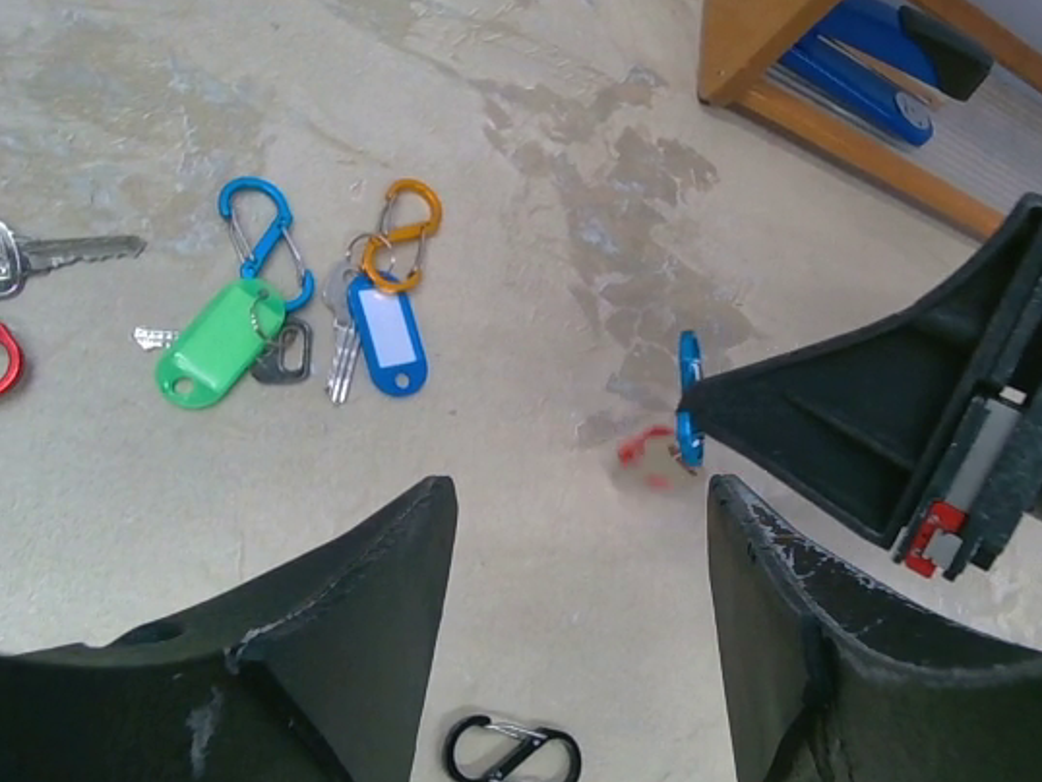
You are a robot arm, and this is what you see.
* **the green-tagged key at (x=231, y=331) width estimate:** 2.2 cm
